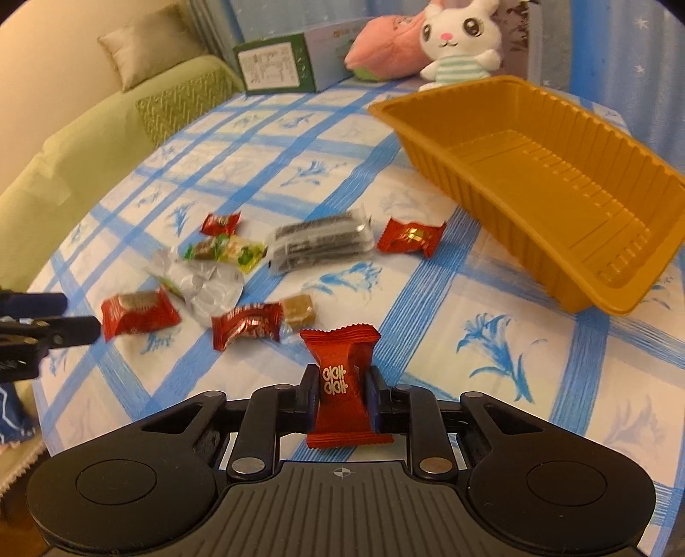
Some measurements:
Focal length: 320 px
I want to know how far the ribbed orange plastic tray at (535, 172) is from the camera. I need it in cm. Looks like 26.6 centimeters.
From the camera, how far is the point at (451, 357) (cm)? 18.5 centimeters, roughly.
Which one is less deep in the scene, the point at (294, 516) or the point at (282, 160)? The point at (294, 516) is the nearer one.
Let me know the depth of the point at (288, 194). I need it in cm. Approximately 31.8 centimeters.
Check: the point at (107, 202) nearer than 22 centimeters to camera? Answer yes or no. no
Could you work out the distance between the ribbed orange plastic tray at (535, 172) and the point at (288, 194) (cm)? Close to 25.9 centimeters.
Tell me the distance from the viewpoint to the point at (259, 339). I need it in cm. 22.0 centimeters.
Is the gap between the camera and the point at (201, 129) smaller than 29 centimeters? Answer yes or no. no
